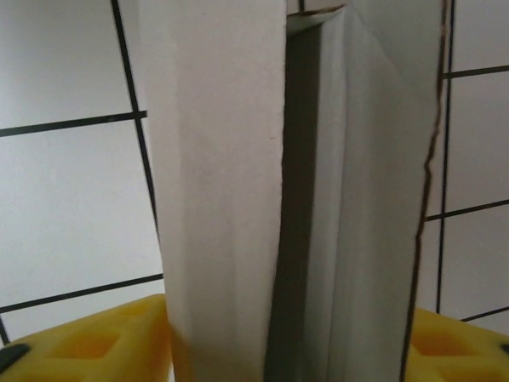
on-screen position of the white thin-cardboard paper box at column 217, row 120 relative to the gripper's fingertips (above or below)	above
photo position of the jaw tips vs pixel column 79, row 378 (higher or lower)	higher
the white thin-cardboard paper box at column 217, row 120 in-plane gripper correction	0.007 m to the left, 0.056 m up
